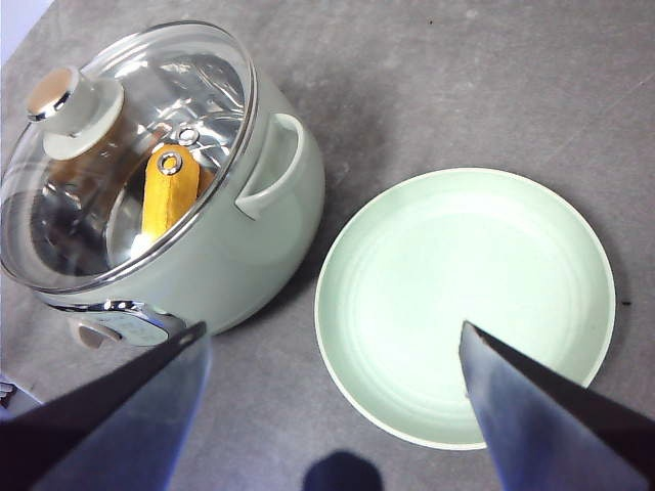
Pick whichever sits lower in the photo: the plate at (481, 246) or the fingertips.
The fingertips
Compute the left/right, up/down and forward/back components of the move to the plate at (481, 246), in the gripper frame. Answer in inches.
4.3 in right; 2.1 in down; 8.1 in forward
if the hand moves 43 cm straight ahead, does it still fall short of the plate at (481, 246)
No
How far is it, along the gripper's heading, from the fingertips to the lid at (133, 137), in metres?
Around 0.335 m
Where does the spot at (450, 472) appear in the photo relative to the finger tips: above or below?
Below
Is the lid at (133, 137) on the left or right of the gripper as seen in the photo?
Left
